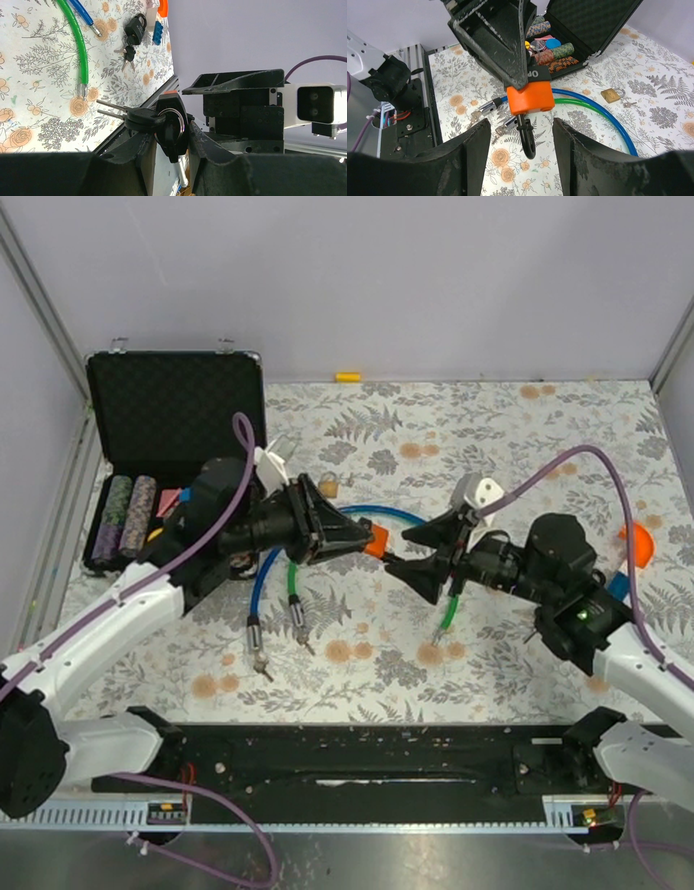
Relative to the gripper, how far over to the left or right is the orange padlock @ <529, 97> (meters)? 0.007 m to the right
How far should the hand move laterally to line up with the brass padlock @ <610, 95> (meters)? 0.225 m to the right
